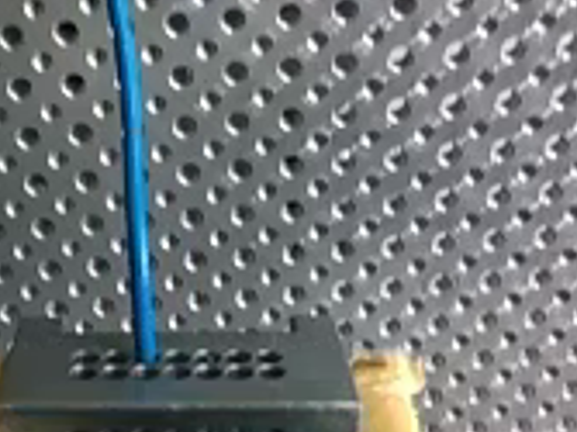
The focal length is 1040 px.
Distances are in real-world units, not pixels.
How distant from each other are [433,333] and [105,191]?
0.505 feet

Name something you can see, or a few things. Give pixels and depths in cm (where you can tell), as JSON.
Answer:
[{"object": "blue cable", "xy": [133, 112]}, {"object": "perforated table", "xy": [551, 143], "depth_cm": 41.1}, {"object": "black connector", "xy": [174, 385], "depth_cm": 11.5}]

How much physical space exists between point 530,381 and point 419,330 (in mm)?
59

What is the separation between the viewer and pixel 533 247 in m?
0.43

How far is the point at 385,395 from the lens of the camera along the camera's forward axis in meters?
0.12

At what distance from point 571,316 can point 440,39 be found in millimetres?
141

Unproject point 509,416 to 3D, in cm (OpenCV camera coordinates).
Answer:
(9.8, 9.0, 47.9)

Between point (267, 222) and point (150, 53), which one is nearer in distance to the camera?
point (150, 53)

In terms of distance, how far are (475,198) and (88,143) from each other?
15.3 centimetres

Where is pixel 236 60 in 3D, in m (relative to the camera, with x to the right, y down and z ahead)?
(-0.019, -0.057, 0.380)

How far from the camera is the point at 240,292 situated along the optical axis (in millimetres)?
433

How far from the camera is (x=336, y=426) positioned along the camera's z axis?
0.12 metres

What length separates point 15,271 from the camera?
415mm

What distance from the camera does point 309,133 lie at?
1.303 ft

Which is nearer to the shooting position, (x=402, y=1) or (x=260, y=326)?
(x=402, y=1)

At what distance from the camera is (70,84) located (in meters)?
0.38

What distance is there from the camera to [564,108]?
1.323 ft

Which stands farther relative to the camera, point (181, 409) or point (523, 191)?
point (523, 191)
